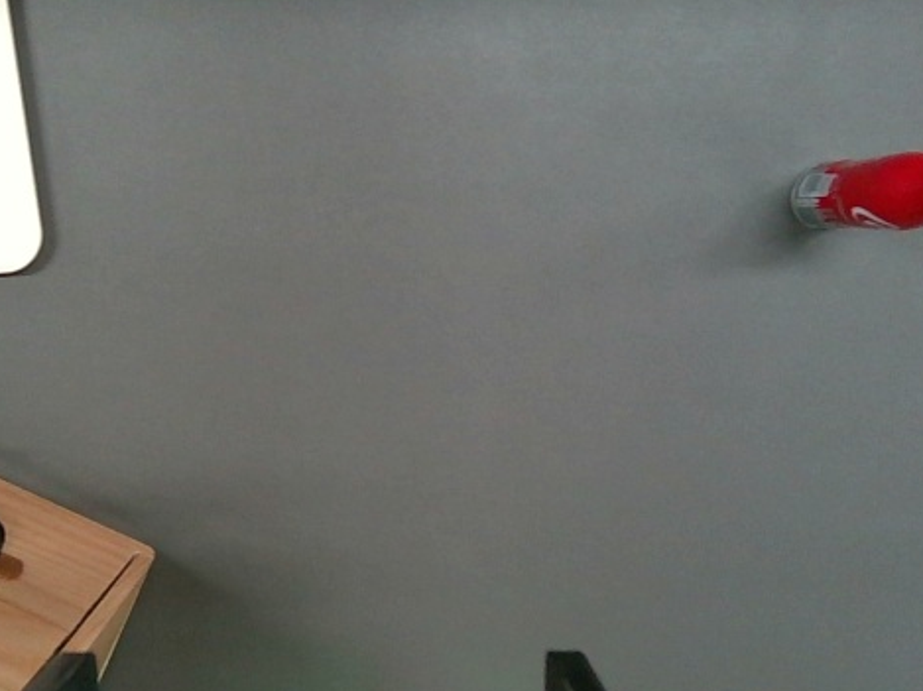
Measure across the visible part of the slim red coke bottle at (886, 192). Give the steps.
Real span ≈ 4.6 cm
Opposite edges: (886, 158), (886, 227)
Span in pixels = 227 − 158 = 69 px
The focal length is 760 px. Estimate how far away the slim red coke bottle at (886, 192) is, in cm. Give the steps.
Depth = focal length × real span / span in pixels = 760 × 4.6 / 69 = 50.7 cm
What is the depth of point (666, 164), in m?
0.60
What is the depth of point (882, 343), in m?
0.63
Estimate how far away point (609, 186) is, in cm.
60.8
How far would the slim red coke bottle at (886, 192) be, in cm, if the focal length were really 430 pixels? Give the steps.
Depth = focal length × real span / span in pixels = 430 × 4.6 / 69 = 28.7 cm
